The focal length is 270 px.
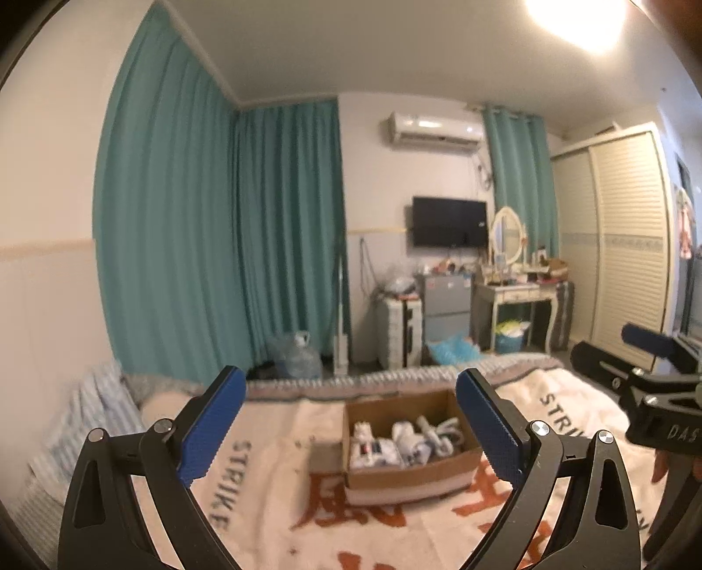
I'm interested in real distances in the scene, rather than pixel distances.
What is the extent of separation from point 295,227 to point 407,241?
0.964 metres

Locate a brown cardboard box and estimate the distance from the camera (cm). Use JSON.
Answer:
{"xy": [443, 472], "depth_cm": 31.7}

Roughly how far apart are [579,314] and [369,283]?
7.019 ft

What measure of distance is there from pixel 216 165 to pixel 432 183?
1.791 metres

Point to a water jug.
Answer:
(296, 355)

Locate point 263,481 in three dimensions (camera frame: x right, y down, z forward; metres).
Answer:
(-0.157, 0.348, 0.398)

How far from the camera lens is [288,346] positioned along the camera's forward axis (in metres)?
1.889

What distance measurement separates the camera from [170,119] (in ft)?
3.181

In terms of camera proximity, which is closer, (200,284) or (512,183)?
(200,284)

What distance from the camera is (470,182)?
7.132 feet

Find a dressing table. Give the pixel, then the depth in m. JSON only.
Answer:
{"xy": [516, 294], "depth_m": 1.909}

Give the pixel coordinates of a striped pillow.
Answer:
(88, 421)

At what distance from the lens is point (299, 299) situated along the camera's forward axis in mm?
2337

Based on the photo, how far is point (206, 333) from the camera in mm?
1472

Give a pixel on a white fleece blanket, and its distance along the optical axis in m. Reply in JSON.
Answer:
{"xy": [272, 496], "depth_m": 0.366}

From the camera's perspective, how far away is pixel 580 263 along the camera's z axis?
192.5 centimetres

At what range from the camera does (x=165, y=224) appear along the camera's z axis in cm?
109.2

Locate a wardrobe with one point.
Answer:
(623, 246)

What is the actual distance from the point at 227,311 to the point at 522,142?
3165 millimetres

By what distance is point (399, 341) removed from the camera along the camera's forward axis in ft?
6.364

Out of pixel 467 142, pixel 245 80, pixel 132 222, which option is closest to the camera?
pixel 132 222

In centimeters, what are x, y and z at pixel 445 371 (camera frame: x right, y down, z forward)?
(28.9, 23.0, 74.4)
